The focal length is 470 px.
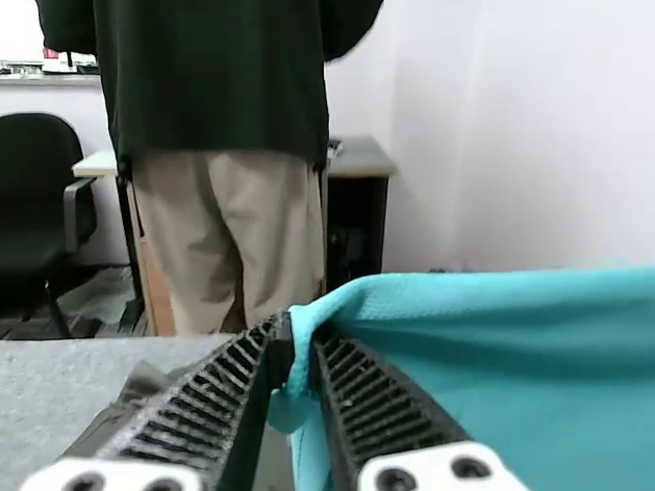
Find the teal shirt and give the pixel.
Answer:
(495,372)

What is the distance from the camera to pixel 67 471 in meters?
0.07

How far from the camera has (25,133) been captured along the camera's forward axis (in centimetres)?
157.4

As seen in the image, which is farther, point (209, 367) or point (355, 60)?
point (355, 60)

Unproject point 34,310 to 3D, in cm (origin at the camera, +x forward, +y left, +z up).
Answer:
(170.9, 106.4, -23.7)

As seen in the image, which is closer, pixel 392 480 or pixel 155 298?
pixel 392 480

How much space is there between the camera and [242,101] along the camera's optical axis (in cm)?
74.4

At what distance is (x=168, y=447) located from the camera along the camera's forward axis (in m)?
0.08

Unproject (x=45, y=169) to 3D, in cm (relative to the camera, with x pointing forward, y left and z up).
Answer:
(160.8, 96.8, 26.3)

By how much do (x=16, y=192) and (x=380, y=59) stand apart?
129.6 centimetres

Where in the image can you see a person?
(225, 153)

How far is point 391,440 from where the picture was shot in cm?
8.5

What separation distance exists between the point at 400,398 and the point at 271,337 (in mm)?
37

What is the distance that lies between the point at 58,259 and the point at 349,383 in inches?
65.83

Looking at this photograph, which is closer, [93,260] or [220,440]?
[220,440]

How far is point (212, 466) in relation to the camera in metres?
0.08

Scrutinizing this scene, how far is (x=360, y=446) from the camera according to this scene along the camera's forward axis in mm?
84

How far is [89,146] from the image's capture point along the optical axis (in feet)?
5.86

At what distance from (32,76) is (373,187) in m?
1.29
